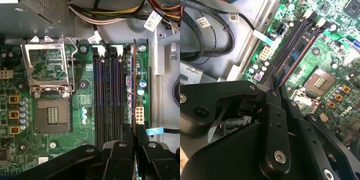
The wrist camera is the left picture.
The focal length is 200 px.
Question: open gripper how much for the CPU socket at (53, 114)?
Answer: 1.6 inches

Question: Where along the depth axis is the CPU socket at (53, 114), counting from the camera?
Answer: 9.6 inches

